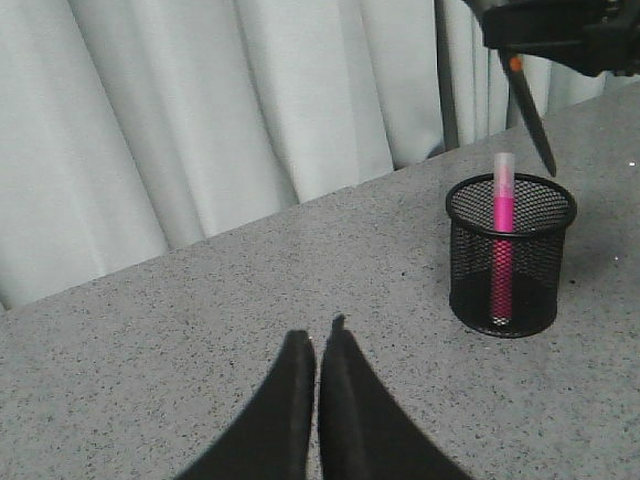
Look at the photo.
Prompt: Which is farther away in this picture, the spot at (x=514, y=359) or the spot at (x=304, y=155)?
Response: the spot at (x=304, y=155)

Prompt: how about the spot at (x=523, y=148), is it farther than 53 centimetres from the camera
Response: yep

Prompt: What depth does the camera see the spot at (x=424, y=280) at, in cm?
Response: 48.1 centimetres

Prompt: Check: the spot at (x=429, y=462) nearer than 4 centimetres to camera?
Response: nope

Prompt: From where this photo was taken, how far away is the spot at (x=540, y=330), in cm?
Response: 41.3 centimetres

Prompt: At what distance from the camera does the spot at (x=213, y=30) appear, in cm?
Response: 49.3 centimetres

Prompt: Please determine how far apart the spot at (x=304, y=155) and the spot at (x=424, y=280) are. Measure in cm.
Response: 20.7 centimetres

